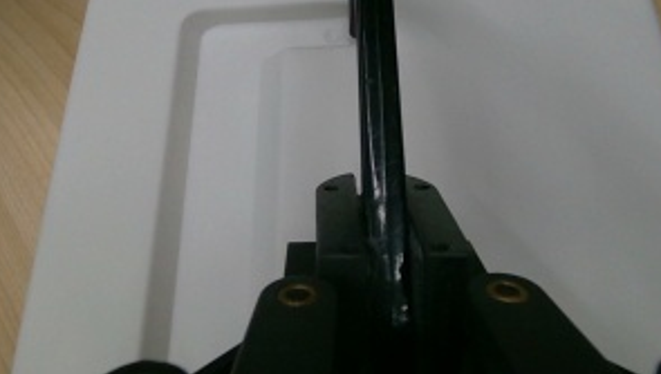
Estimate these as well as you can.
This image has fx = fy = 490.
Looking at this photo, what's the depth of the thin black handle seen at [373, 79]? 92 mm
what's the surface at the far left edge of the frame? It's a light brown wood-grain surface, likely a tabletop.
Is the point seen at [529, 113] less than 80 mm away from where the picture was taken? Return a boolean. false
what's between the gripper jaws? a glossy black rod or handle
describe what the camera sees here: A black gripper holds a shiny dark rod above a white panel with a recessed groove, with some wood-grain surface showing at the edges.
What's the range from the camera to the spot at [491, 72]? 191 mm
